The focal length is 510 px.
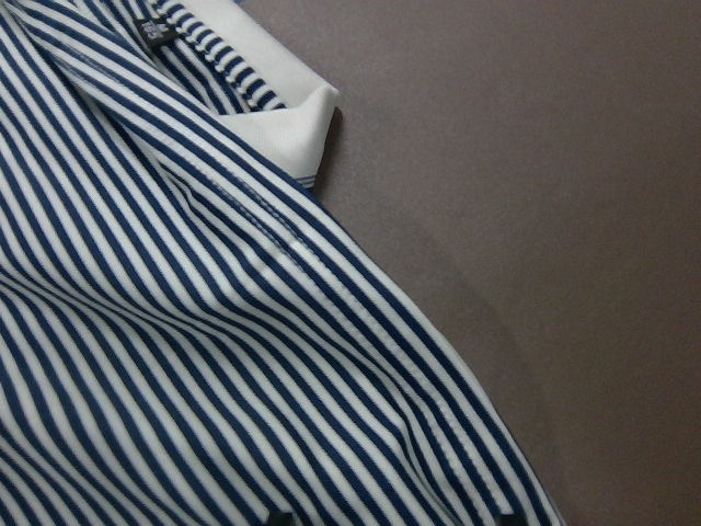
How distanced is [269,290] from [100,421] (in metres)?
0.067

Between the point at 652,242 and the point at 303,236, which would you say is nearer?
the point at 303,236

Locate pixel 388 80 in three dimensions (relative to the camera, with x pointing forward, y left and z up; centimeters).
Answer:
(20.8, -1.5, 7.4)

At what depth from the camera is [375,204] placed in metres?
0.190

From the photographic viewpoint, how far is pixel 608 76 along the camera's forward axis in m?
0.204

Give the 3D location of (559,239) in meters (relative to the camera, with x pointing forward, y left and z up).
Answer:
(0.182, -0.074, 0.008)

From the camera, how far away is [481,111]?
0.660 ft

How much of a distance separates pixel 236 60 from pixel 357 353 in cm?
12.7

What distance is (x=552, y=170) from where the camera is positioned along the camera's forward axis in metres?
0.191

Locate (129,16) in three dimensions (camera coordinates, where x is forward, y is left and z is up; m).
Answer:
(0.214, 0.094, 0.104)

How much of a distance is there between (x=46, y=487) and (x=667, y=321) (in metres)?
0.209

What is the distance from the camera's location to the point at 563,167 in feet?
0.627

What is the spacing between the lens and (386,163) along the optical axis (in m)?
0.195

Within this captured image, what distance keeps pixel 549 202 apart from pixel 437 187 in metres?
0.041

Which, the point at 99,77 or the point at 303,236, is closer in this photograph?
the point at 303,236

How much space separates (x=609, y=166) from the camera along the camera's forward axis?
19.1 cm

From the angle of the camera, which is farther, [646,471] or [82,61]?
[82,61]

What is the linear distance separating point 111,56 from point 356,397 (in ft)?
0.486

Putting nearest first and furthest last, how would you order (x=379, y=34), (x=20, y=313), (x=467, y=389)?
(x=467, y=389) < (x=20, y=313) < (x=379, y=34)

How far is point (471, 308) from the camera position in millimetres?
175

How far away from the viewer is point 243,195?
0.164m

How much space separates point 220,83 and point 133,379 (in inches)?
4.63

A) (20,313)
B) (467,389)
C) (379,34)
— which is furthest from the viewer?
(379,34)
